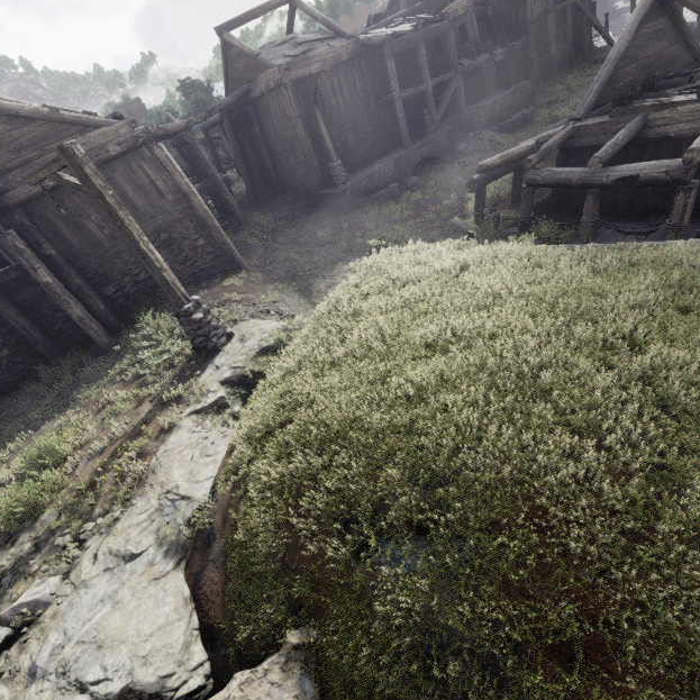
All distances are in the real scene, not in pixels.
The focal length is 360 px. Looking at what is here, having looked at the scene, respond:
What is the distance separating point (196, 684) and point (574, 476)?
4752mm

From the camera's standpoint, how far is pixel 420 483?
3862 mm

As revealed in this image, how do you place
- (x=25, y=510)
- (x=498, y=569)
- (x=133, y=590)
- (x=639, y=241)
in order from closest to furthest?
(x=498, y=569) < (x=133, y=590) < (x=25, y=510) < (x=639, y=241)

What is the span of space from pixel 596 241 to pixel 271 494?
41.3 ft

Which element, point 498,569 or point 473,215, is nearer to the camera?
point 498,569

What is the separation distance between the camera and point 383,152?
883 inches

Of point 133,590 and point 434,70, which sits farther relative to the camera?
point 434,70

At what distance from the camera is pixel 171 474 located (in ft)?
19.7

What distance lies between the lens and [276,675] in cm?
362

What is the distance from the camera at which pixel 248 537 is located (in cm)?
451

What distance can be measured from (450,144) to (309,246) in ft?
37.7

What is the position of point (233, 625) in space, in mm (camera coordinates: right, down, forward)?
(-1400, 3299, 4343)

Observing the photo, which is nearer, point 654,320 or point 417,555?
point 417,555

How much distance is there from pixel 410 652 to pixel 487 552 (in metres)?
1.12

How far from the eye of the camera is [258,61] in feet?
61.8

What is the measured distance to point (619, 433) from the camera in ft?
11.3

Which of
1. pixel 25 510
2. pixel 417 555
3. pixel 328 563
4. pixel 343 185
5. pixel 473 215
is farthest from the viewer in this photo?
pixel 343 185

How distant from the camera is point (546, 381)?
13.4 feet

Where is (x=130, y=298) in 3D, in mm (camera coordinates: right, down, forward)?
(-8061, -1909, 13234)

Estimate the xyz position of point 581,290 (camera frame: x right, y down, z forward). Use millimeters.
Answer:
(3160, -815, 4894)

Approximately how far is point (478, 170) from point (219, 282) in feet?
35.8

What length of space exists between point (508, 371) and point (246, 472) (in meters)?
3.84

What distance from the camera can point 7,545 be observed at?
594 cm
